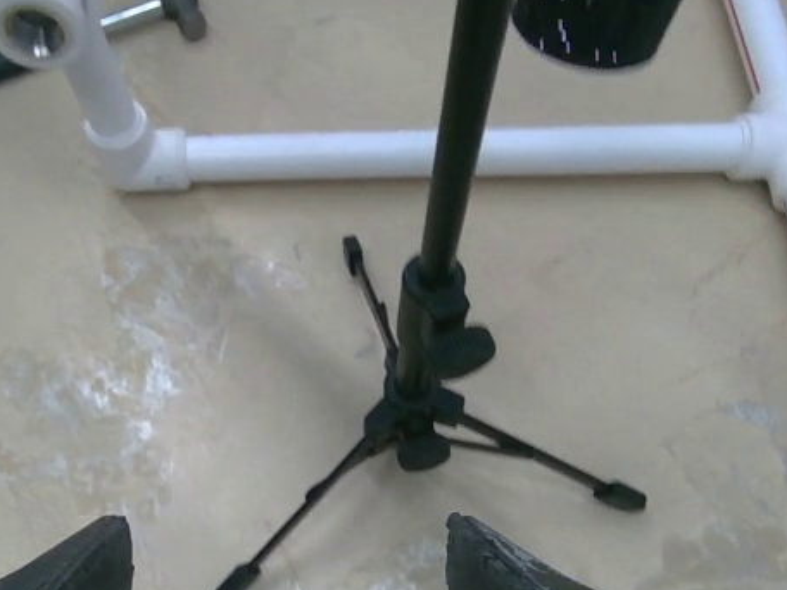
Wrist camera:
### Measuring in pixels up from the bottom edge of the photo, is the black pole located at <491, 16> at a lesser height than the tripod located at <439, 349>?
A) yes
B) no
B)

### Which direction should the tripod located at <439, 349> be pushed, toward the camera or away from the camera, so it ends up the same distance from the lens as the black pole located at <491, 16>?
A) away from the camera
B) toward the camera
B)

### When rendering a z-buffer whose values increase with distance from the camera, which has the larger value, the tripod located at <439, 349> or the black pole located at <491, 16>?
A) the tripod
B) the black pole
A)

